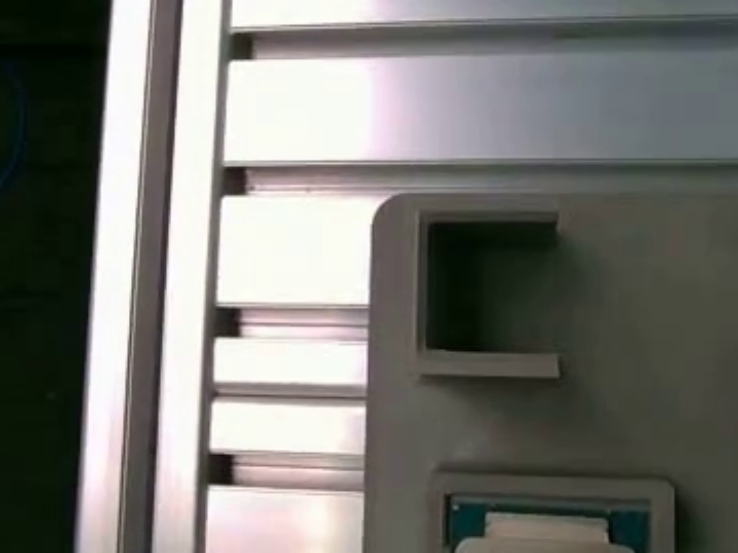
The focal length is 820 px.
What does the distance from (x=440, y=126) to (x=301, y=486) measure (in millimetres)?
102

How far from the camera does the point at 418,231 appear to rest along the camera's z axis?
18.9cm

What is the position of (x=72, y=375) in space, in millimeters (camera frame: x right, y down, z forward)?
(-381, 127, 1077)

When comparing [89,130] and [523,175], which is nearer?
[523,175]

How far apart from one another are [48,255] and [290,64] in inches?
37.62

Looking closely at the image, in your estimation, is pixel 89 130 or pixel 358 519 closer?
pixel 358 519

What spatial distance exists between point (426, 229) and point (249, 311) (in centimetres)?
6.0

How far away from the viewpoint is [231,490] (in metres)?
0.22

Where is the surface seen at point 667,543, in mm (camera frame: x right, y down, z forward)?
(70, 63, 188)

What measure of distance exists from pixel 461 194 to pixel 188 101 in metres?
0.08

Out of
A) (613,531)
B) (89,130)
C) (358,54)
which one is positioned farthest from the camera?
(89,130)

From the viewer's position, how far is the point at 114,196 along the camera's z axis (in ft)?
0.73

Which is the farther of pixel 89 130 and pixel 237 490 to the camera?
pixel 89 130

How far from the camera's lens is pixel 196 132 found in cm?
22.3

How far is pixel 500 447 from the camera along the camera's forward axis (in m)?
0.20

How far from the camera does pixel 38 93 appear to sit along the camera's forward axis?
110.8cm

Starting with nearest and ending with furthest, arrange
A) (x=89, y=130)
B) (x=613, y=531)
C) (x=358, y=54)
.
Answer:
(x=613, y=531) → (x=358, y=54) → (x=89, y=130)

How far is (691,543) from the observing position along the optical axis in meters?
0.20

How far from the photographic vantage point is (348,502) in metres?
0.21

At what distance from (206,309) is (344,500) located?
62 mm

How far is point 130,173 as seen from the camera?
0.734 ft

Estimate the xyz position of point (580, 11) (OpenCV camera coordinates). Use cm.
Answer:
(5.7, -7.1, 21.5)

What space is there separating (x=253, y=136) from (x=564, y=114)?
0.274ft
